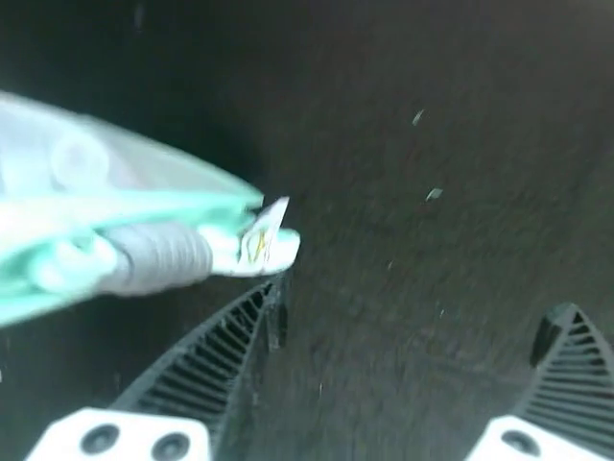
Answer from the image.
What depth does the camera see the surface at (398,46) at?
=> 296 mm
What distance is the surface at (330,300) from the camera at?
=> 288 mm
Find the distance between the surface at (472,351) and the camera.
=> 293 mm
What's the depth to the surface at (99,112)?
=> 283 mm
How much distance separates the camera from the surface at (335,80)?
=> 293 mm
